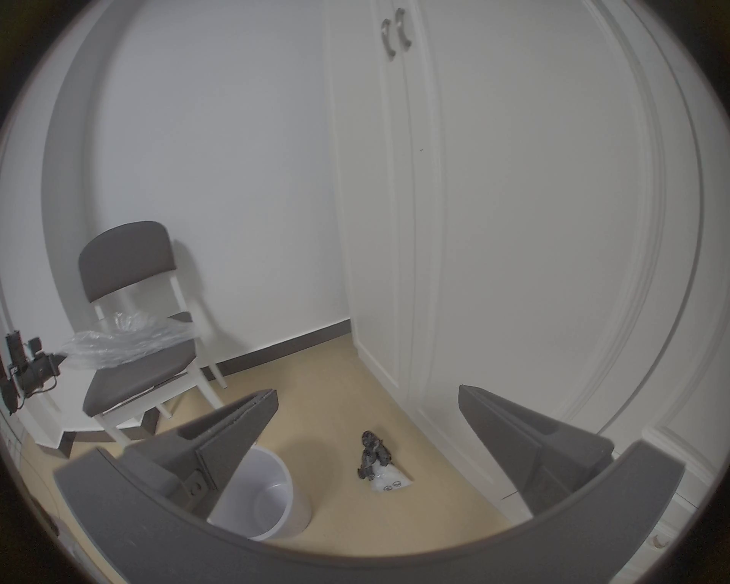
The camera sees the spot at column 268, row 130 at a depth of 59.3 cm.
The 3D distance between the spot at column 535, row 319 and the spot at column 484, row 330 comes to 8.6 cm.
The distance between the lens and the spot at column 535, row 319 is 20.3 cm.
